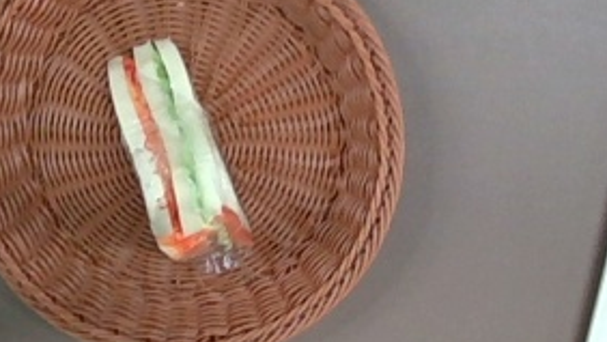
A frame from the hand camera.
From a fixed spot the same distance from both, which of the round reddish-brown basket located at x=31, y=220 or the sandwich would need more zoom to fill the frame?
the sandwich

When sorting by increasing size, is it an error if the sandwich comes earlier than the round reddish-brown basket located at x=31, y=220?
no

